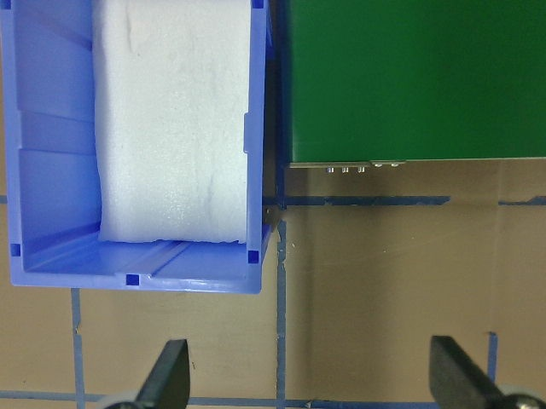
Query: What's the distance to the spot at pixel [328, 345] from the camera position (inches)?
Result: 17.7 in.
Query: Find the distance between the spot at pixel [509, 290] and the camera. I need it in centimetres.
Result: 43.6 cm.
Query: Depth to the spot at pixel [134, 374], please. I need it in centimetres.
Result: 46.3 cm.
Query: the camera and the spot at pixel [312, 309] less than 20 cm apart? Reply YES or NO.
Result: NO.
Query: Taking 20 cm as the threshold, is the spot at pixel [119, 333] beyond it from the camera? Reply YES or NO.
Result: YES.
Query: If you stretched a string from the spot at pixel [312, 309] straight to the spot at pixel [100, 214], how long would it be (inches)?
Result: 10.1 in.
